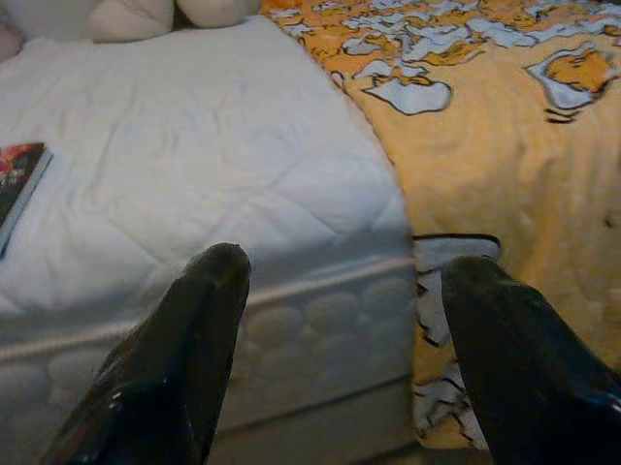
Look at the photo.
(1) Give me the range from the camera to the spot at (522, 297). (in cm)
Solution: Depth: 7 cm.
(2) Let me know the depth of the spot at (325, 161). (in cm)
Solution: I'd estimate 46 cm.
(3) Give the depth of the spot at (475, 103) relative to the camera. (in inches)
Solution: The depth is 20 in.
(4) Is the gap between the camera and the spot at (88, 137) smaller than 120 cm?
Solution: Yep
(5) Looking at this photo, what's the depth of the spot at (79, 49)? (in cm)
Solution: About 97 cm.
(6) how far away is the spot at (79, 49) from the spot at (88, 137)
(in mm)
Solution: I get 591 mm.
